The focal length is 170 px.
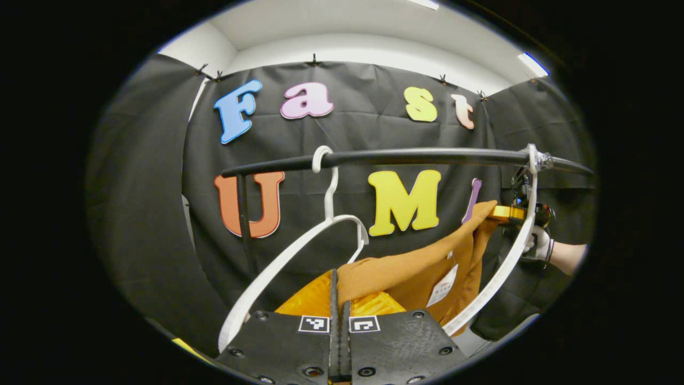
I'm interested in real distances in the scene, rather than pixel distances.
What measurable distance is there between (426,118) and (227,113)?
850 millimetres

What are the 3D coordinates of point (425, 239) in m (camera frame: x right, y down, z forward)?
(0.345, 0.216, 0.674)

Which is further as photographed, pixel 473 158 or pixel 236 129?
pixel 236 129

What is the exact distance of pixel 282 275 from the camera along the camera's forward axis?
1.894 feet

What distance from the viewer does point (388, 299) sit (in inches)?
3.48

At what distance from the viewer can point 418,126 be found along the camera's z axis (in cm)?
63.8

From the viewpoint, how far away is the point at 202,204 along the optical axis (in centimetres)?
50.1

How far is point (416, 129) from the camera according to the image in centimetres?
63.7

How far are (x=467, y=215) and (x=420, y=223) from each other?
0.312 metres

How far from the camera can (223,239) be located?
0.537 meters

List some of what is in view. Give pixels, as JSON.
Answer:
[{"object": "hanger", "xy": [292, 249]}]

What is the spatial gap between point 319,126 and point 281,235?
463 mm

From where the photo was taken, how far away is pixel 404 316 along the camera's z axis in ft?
0.198

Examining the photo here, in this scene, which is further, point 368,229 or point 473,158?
point 368,229

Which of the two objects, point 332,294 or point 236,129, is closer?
point 332,294

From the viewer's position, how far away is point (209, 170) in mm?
507

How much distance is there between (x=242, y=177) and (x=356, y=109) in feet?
1.785

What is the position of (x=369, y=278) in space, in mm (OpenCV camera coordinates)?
(17, 66, 109)
